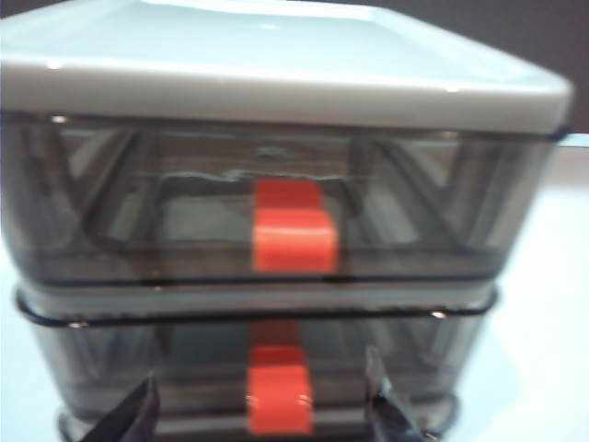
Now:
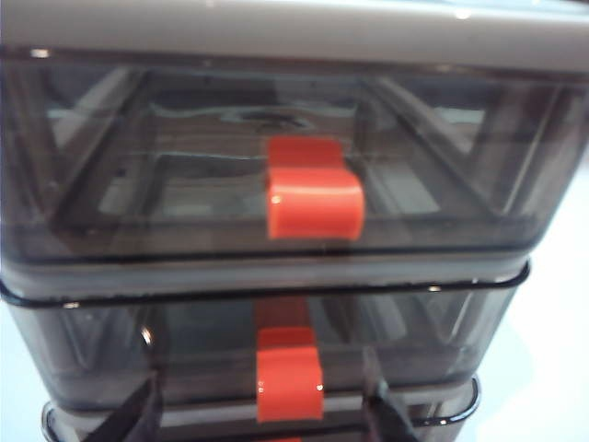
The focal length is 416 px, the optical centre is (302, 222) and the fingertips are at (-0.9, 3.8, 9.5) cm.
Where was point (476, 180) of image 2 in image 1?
[448, 214]
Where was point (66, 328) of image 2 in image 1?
[79, 344]
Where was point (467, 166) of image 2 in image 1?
[442, 200]
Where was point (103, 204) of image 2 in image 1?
[114, 225]
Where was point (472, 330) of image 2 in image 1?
[449, 352]
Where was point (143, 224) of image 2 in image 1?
[146, 250]
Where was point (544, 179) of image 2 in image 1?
[502, 218]
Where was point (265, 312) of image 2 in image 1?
[258, 331]
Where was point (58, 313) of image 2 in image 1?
[71, 330]
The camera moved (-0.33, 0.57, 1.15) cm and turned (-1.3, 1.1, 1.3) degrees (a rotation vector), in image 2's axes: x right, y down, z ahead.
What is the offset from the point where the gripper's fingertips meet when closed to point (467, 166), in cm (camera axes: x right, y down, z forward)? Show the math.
Match in image 1: (442, 200)
Lens distortion: small
Without the rotation = (442, 200) rotated by (1.3, -1.1, -1.3) degrees = (433, 188)
Parallax in x = 433 - 467 = -34 px
Pixels from centre = 433 - 302 = 131 px
Depth = (focal length × move right - pixels from centre × move ahead) / parallax = (416 × (-0.33) - 131 × 1.15) / (-34) = (-137.28 - 150.65) / (-34) = -287.93 / (-34) = 8.5 cm
Right of the camera = (x - centre x) × depth / focal length = (467 - 302) × 8.5 / 416 = 3.4 cm
Down from the camera = (y - centre y) × depth / focal length = (166 - 222) × 8.5 / 416 = -1.1 cm
From the fingertips = (right, down, depth) - fingertips = (3.4, -1.1, 8.5) - (-0.9, 3.8, 9.5) = (4.3, -4.9, -1.0) cm
Is that point where the fingertips would close? no
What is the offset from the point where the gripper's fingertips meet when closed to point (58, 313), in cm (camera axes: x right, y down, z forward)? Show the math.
Match in image 1: (71, 330)
Lens distortion: small, but the shift is too small to rely on once the turn is undone
Estimated depth ≈ 9.8 cm
Right of the camera = (x - centre x) × depth / focal length = (58 - 302) × 9.8 / 416 = -5.7 cm
Down from the camera = (y - centre y) × depth / focal length = (313 - 222) × 9.8 / 416 = 2.1 cm
From the fingertips = (right, down, depth) - fingertips = (-5.7, 2.1, 9.8) - (-0.9, 3.8, 9.5) = (-4.8, -1.7, 0.3) cm
Is that point where the fingertips would close? maybe
